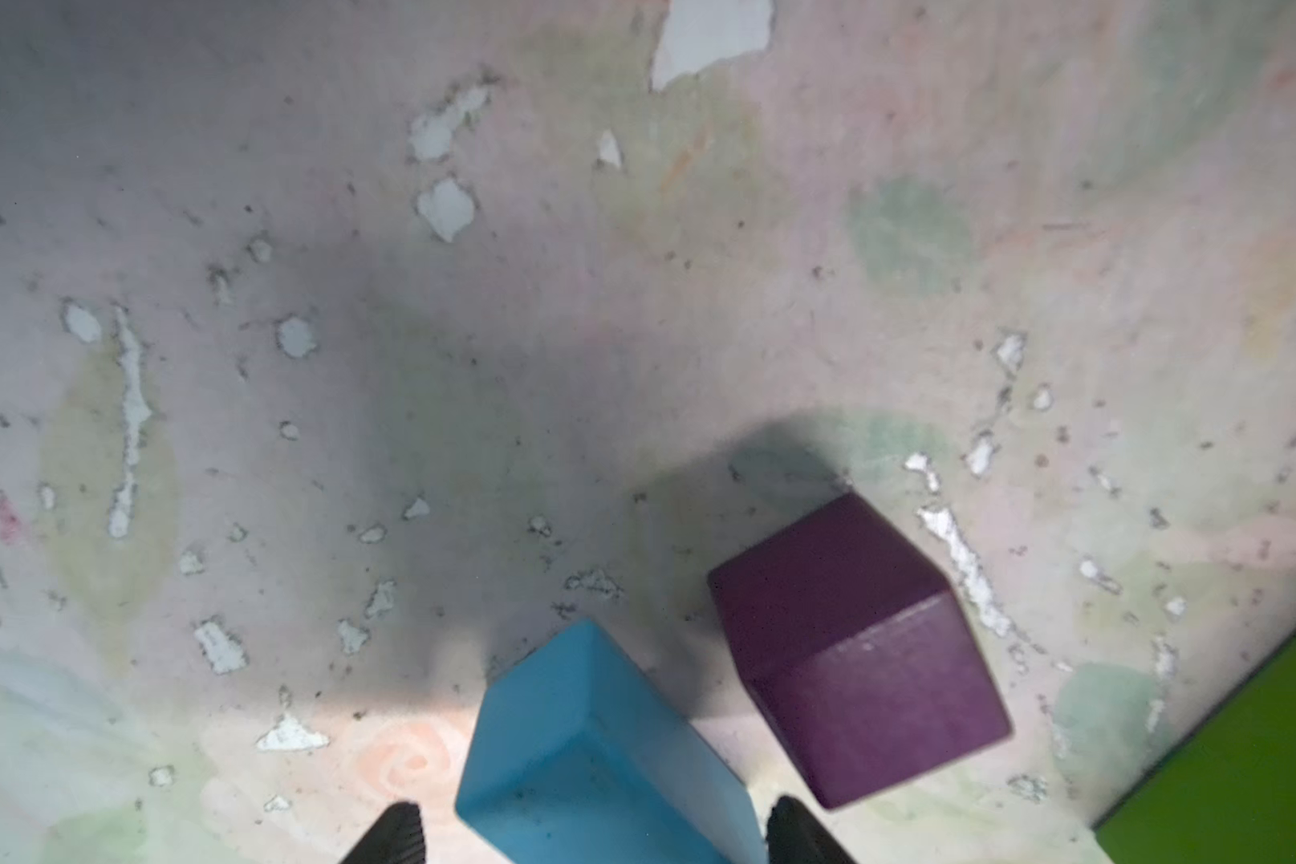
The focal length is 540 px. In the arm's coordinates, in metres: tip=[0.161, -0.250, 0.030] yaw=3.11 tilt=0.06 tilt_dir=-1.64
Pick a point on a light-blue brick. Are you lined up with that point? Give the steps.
Light-blue brick: at (620, 837)
Where the gripper would land: (597, 796)
Error right in the image ≈ 0.004 m
Error up in the image ≈ 0.004 m
Image right, in the arm's axes = (cos(yaw), sin(yaw)) = (cos(3.11), sin(3.11)) = (-1.000, 0.032)
Image up, in the arm's axes = (-sin(yaw), cos(yaw)) = (-0.032, -1.000)
Move = error right × image right + error up × image up = 0.004 × (-1.000, 0.032) + 0.004 × (-0.032, -1.000) = (-0.004, -0.004) m
Target = tip + move = (0.161, -0.250) + (-0.004, -0.004) = (0.157, -0.254) m
Distance to move = √((-0.004)² + (-0.004)²) = 0.006 m
Lined up (within 0.02 m)? 0.006 < 0.02, so yes
